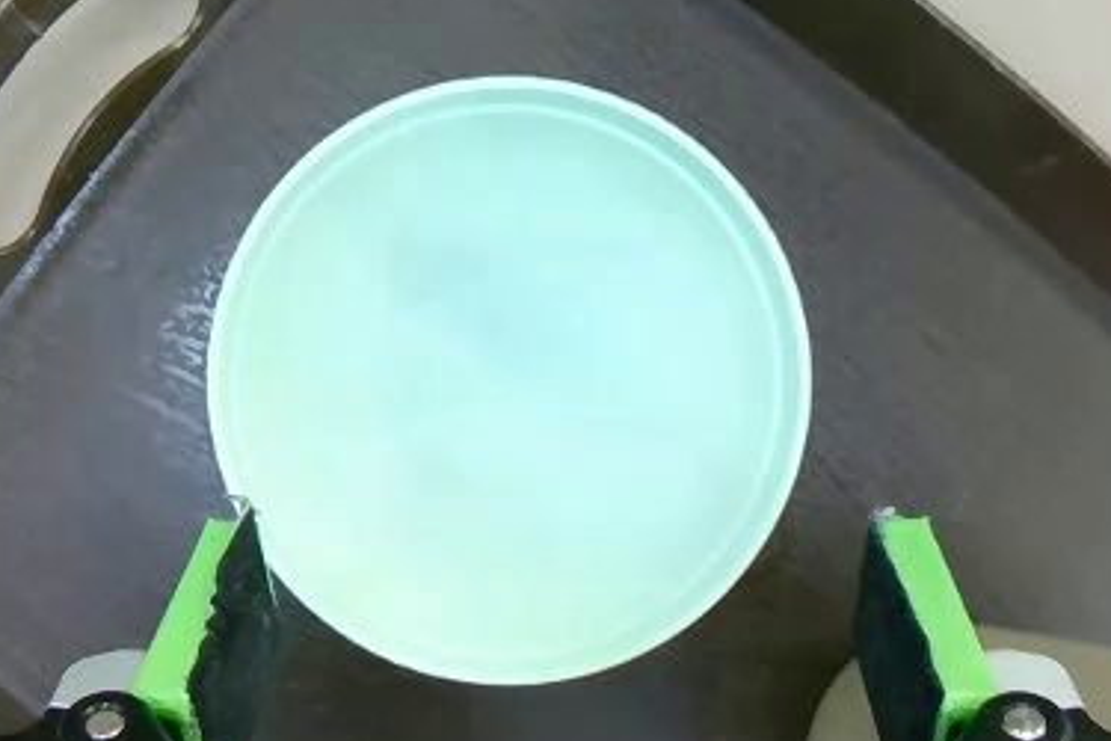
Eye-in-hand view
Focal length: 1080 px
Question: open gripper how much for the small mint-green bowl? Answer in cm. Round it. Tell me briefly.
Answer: Around 11 cm across.

